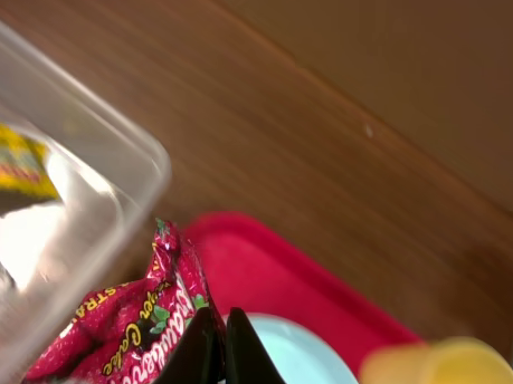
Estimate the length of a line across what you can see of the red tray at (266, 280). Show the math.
Actual size: about 17.8 cm
Opposite edges: (186, 229), (365, 356)
Size in pixels = sqrt((365 - 186)^2 + (356 - 229)^2) = 219 px
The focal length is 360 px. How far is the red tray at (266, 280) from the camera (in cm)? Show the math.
Depth = focal length * actual size / size in pixels = 360 * 17.8 / 219 = 29.3 cm
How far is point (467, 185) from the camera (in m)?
0.380
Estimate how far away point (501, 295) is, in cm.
34.3
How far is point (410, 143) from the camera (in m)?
0.383
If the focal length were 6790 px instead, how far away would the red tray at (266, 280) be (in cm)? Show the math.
Depth = focal length * actual size / size in pixels = 6790 * 17.8 / 219 = 551.9 cm
